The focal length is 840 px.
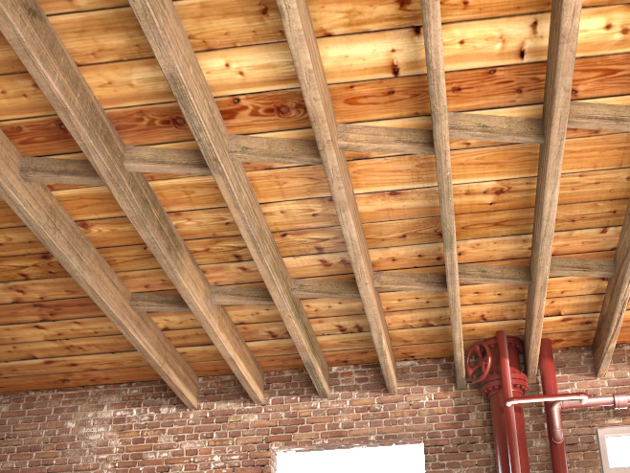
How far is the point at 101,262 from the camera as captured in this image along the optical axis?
5.74 metres

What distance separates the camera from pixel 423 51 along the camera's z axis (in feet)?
13.5

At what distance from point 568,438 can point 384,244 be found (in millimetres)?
2480

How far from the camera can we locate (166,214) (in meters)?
5.30

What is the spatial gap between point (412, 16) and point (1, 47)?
6.32 feet

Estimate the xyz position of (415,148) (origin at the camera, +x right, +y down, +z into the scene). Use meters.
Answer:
(0.54, -0.47, 4.57)

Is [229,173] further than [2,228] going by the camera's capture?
No

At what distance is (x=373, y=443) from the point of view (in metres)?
7.05

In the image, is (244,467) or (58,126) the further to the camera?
(244,467)

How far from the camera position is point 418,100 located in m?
4.42

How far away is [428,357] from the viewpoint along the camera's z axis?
717 cm

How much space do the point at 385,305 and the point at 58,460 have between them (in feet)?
10.7

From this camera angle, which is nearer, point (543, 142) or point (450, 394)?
point (543, 142)

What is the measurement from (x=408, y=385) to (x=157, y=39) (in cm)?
426

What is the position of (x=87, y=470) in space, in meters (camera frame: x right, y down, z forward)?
(-1.94, 2.02, 7.30)

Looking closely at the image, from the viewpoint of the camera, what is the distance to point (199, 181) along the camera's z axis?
504 cm

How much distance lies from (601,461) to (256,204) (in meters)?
3.65

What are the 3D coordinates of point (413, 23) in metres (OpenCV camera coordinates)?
(0.45, -0.98, 3.98)

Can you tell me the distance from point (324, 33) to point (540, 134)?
4.26 feet

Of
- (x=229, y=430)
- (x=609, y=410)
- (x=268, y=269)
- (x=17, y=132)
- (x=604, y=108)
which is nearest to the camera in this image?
(x=604, y=108)

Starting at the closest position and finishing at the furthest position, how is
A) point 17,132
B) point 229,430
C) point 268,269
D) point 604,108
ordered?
point 604,108 < point 17,132 < point 268,269 < point 229,430

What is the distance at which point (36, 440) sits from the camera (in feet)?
24.7

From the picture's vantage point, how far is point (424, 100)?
4.42 metres
